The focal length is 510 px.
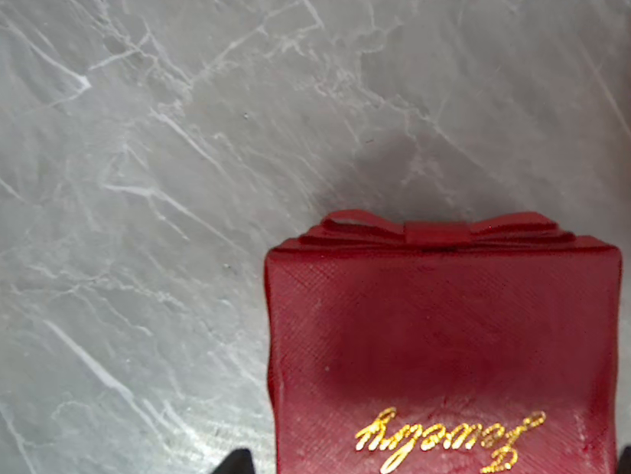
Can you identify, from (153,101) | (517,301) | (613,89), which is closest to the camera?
(517,301)

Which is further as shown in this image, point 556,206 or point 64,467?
point 64,467

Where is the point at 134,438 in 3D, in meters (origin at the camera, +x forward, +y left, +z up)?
(0.177, 0.051, -0.055)

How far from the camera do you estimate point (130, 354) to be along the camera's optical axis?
174mm

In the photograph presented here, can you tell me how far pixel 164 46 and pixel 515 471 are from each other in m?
0.145

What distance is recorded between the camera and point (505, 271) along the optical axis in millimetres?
116

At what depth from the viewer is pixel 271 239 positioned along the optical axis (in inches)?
6.40

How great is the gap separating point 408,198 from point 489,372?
0.055 meters

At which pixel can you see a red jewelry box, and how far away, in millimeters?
[445,450], 124 millimeters

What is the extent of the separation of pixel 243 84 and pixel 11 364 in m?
0.103

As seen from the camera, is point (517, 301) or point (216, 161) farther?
point (216, 161)

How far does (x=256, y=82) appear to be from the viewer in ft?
0.517

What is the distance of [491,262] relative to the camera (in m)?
0.117

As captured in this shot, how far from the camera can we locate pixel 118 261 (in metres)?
0.172

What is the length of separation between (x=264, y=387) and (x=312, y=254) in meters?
0.059

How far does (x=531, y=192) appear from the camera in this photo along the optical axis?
146mm

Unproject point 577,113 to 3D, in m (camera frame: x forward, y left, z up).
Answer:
(0.141, -0.079, 0.035)

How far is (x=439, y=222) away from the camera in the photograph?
0.151 metres
